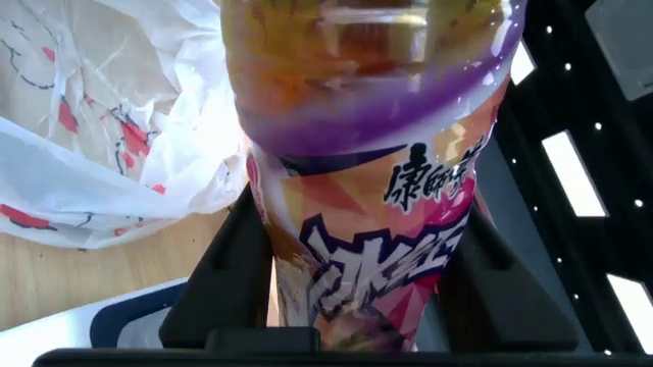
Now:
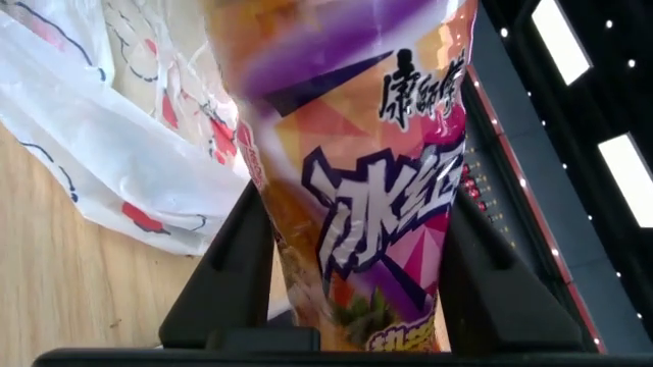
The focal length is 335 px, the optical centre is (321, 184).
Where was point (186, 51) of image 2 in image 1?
[95, 57]
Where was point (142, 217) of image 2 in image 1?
[21, 216]
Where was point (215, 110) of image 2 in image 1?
[128, 114]
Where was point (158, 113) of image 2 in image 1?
[53, 120]
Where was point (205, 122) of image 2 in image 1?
[113, 126]
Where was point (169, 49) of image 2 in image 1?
[73, 56]
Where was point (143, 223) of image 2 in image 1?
[22, 221]
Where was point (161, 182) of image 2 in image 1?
[39, 185]
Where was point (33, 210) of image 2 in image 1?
out of view
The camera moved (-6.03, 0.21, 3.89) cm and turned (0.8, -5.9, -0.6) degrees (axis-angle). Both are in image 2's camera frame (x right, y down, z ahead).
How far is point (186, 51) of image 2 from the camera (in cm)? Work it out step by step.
In image 1: (95, 57)
Lens distortion: small
Corrected for the turn = (95, 57) rotated by (-0.8, 5.9, 0.6) degrees = (144, 68)
Shift in x = 144 - 186 = -42 px
Pixels from centre = 144 - 321 = -177 px
Depth = (focal length * move right - pixels from centre * move ahead) / shift = (335 * (-6.03) - (-177) * 3.89) / (-42) = (-2020.05 - (-688.53)) / (-42) = -1331.52 / (-42) = 31.7 cm
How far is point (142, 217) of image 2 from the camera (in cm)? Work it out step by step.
In image 1: (21, 216)
Lens distortion: small
Corrected for the turn = (21, 216) rotated by (-0.8, 5.9, 0.6) degrees = (77, 215)
Shift in x = 77 - 142 = -65 px
Pixels from centre = 77 - 321 = -244 px
Depth = (focal length * move right - pixels from centre * move ahead) / shift = (335 * (-6.03) - (-244) * 3.89) / (-65) = (-2020.05 - (-949.16)) / (-65) = -1070.89 / (-65) = 16.5 cm
